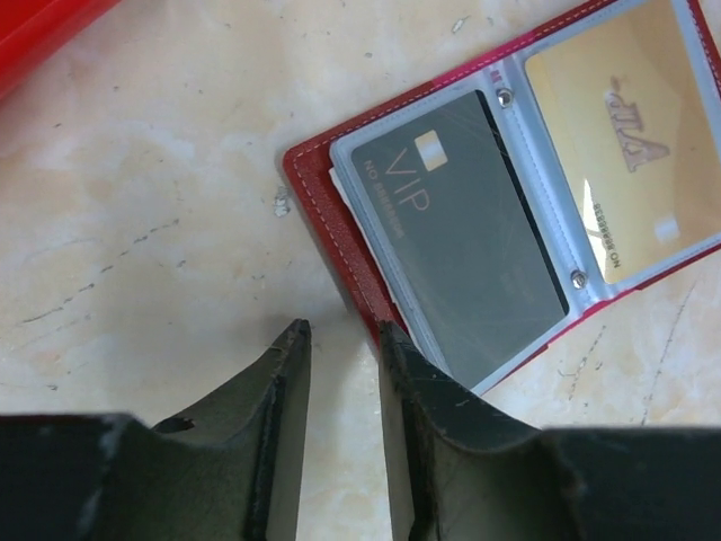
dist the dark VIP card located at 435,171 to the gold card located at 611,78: 7.3 centimetres.
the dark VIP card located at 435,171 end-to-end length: 8.6 centimetres.
